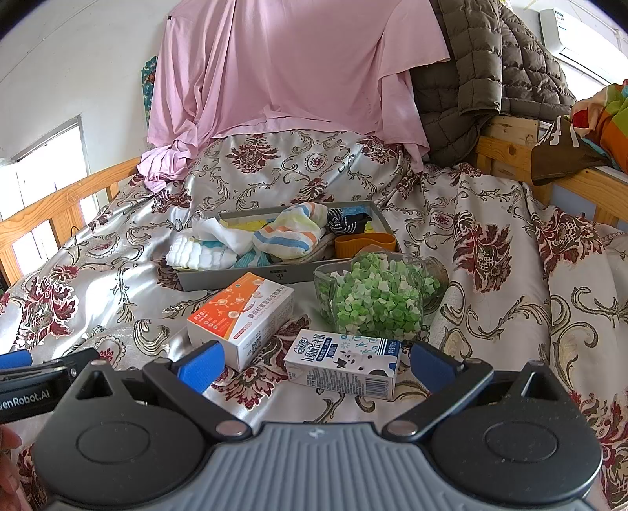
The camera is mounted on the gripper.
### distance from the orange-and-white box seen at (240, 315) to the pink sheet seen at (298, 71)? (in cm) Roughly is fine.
105 centimeters.

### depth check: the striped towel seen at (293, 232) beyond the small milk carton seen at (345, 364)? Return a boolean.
True

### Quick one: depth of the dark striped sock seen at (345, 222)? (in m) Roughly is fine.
0.46 meters.

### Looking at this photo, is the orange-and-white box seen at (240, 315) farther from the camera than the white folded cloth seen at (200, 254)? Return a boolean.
False

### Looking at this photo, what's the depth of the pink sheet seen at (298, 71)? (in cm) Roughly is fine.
95 centimeters.

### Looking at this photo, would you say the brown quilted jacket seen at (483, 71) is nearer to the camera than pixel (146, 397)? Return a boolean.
False

